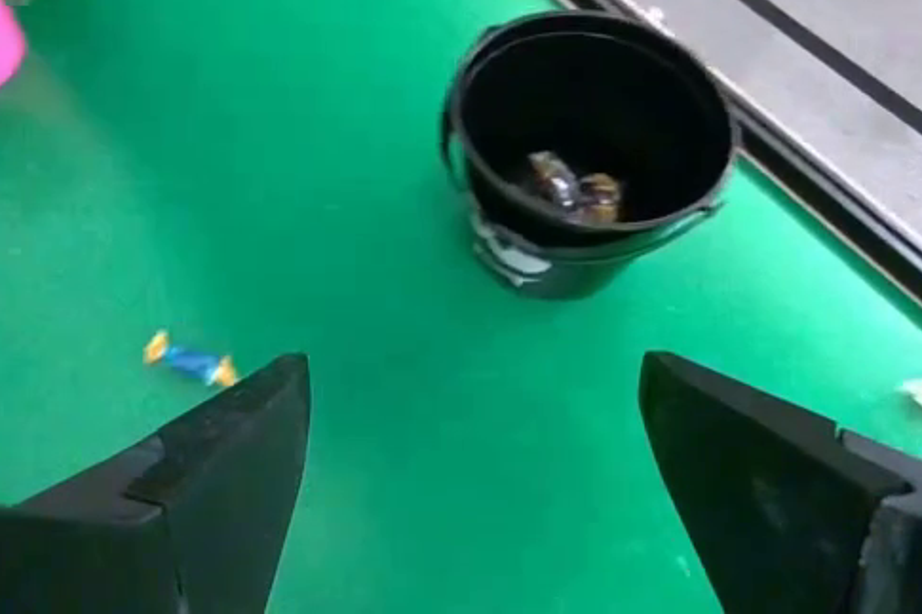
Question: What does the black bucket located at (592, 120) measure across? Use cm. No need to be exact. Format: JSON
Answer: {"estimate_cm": 15}

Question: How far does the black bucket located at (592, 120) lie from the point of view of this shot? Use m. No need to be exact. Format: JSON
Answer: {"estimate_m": 0.40}

